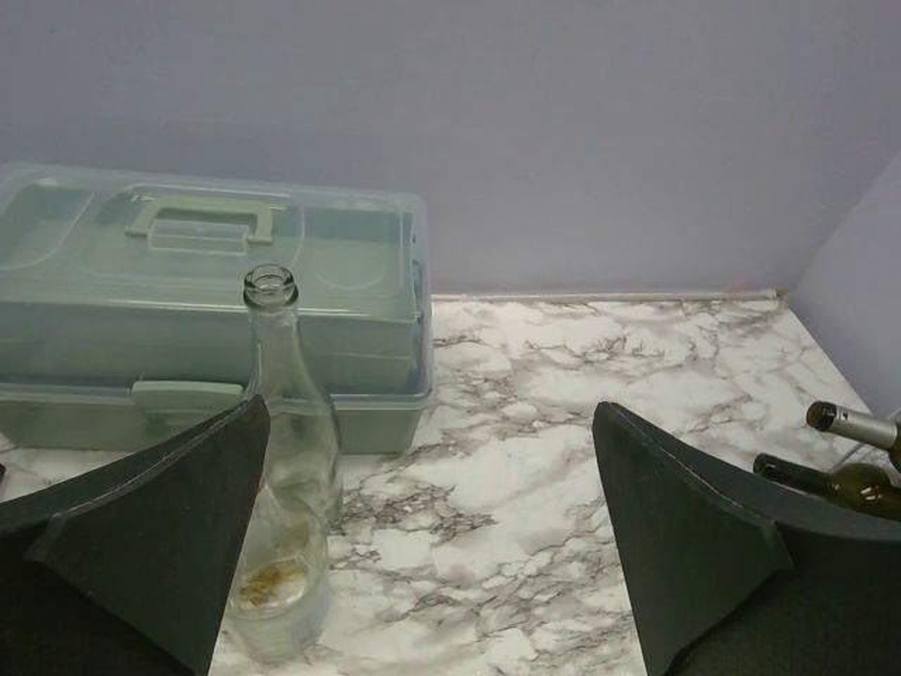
Prompt: the bare marble or the bottle at column 301, row 468 closer to fingers
Response: The bottle

